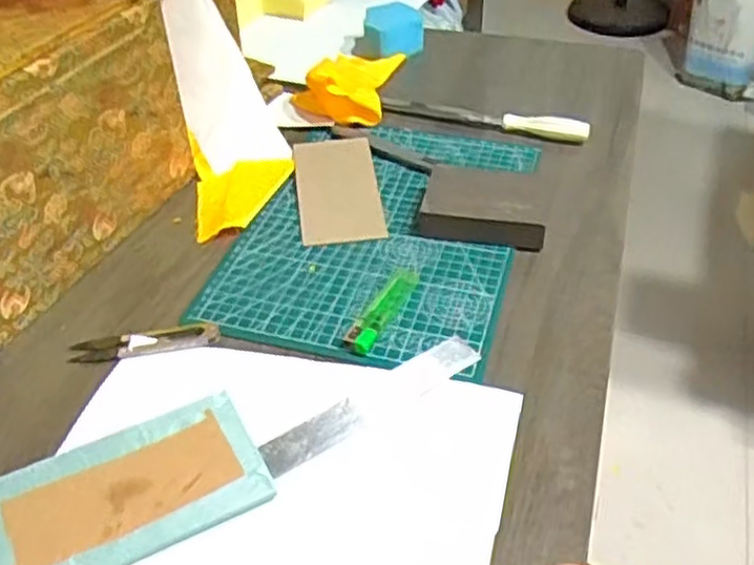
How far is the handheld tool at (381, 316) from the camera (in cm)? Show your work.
Edges: (412, 269), (351, 350)
True size parallel to the image plane ≈ 7.2 cm
Apparent size = √((412 - 351)² + (350 - 269)²) = 101 px
Focal length ≈ 770 px
Distance = focal length × true size / apparent size = 770 × 7.2 / 101 = 54.9 cm
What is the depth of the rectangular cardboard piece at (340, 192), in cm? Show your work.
Edges: (332, 139), (343, 243)
True size parallel to the image plane ≈ 8.9 cm
Apparent size = √((343 - 332)² + (243 - 139)²) = 105 px
Distance = focal length × true size / apparent size = 770 × 8.9 / 105 = 65.3 cm
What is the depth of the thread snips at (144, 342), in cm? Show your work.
Edges: (70, 358), (220, 335)
True size parallel to the image plane ≈ 10.5 cm
Apparent size = √((220 - 70)² + (358 - 335)²) = 152 px
Distance = focal length × true size / apparent size = 770 × 10.5 / 152 = 53.2 cm
